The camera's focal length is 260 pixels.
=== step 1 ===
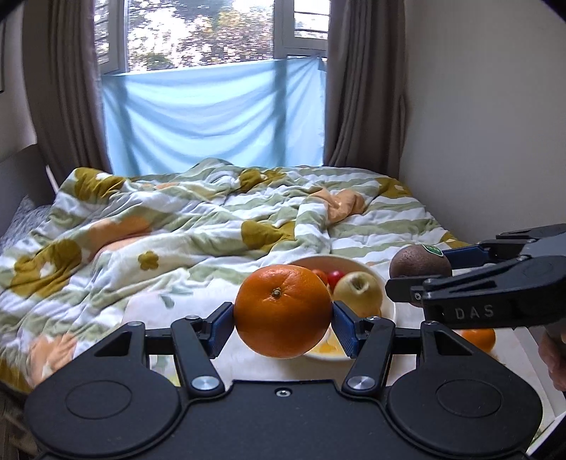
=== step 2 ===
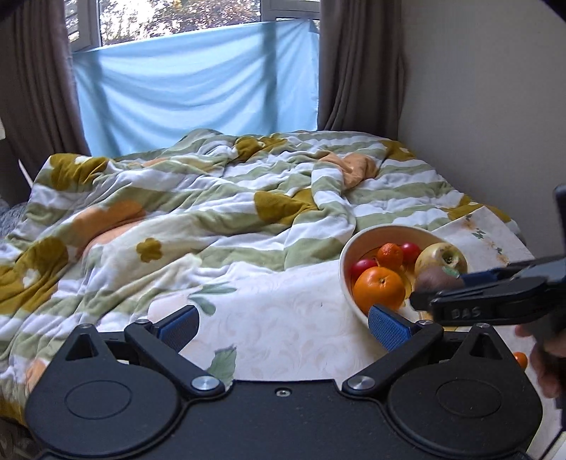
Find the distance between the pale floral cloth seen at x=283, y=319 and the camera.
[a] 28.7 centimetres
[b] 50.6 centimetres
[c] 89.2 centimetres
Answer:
[a] 28.7 centimetres
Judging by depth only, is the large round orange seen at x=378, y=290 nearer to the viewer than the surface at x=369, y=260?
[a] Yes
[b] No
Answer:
[a] Yes
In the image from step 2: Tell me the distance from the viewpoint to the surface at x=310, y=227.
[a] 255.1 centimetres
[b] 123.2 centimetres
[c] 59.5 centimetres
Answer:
[c] 59.5 centimetres
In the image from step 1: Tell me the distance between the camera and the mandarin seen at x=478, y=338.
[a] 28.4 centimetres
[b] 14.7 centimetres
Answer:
[a] 28.4 centimetres
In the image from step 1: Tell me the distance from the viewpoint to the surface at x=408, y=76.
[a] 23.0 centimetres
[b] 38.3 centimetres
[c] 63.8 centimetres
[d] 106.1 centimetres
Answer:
[d] 106.1 centimetres
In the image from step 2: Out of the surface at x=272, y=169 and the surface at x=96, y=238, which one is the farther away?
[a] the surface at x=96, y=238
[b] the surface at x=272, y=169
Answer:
[b] the surface at x=272, y=169
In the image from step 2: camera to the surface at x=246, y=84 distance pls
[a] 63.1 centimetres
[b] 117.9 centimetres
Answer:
[b] 117.9 centimetres
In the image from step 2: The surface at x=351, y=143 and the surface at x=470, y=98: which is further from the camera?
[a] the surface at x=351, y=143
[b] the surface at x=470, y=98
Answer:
[a] the surface at x=351, y=143
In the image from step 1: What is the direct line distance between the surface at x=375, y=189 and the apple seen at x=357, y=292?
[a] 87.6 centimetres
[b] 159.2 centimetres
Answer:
[a] 87.6 centimetres
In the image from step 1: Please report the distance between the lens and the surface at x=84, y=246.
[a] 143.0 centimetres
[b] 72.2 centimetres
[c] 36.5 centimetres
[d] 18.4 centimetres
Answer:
[b] 72.2 centimetres
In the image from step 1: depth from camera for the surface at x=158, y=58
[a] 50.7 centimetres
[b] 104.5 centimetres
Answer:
[b] 104.5 centimetres
